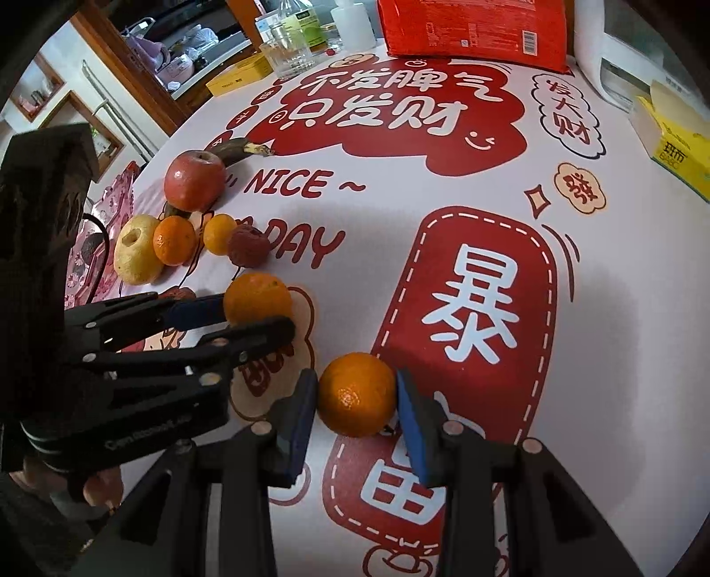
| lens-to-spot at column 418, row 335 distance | 14 cm |
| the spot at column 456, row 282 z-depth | 15 cm |
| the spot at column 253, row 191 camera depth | 23 cm |
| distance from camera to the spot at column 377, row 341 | 15 cm |
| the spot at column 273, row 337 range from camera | 14 cm |
